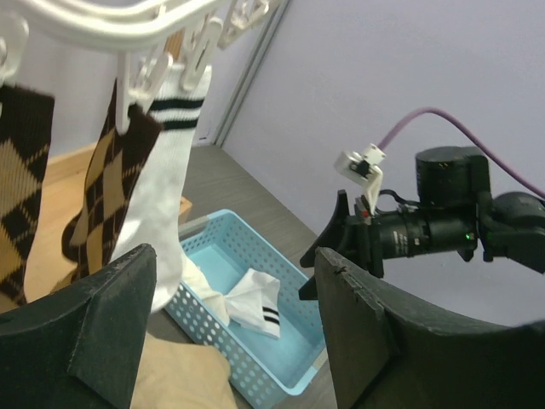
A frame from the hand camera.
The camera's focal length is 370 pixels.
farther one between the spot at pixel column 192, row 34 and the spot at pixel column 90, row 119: The spot at pixel column 90, row 119
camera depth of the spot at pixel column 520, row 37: 679 millimetres
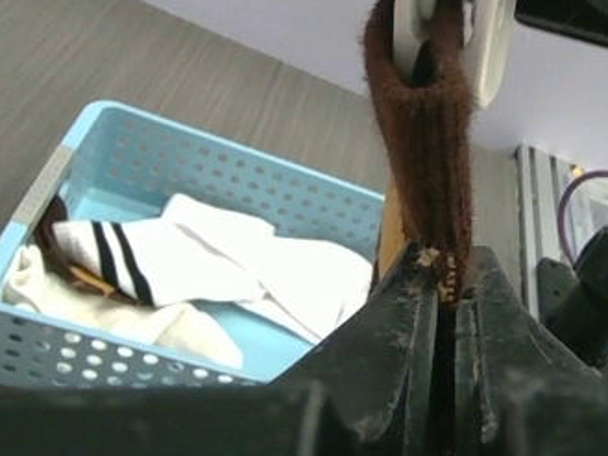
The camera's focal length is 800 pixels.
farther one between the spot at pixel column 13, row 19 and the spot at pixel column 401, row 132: The spot at pixel column 13, row 19
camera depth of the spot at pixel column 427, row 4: 115 millimetres
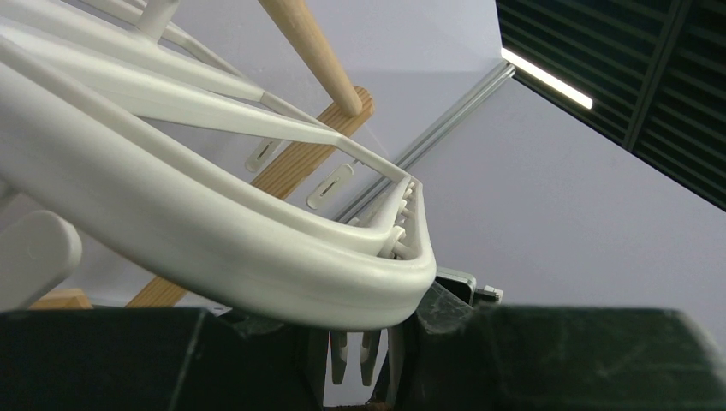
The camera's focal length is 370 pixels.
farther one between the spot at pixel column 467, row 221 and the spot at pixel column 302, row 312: The spot at pixel column 467, row 221
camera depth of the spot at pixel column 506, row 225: 783 millimetres
